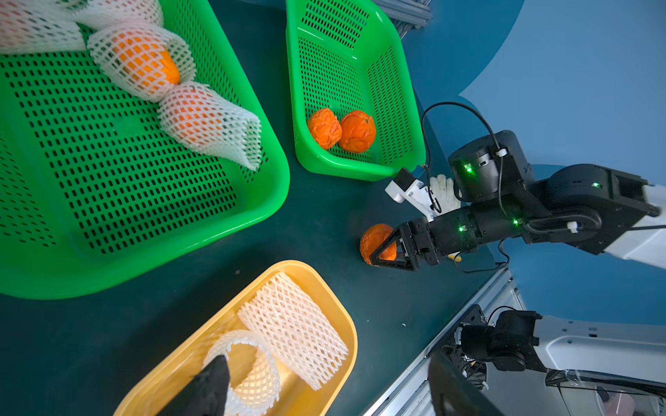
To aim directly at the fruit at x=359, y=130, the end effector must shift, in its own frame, up.
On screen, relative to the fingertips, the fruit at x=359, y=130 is higher.
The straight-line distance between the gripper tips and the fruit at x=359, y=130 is 39 cm.
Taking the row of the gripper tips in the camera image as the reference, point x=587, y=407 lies below it.
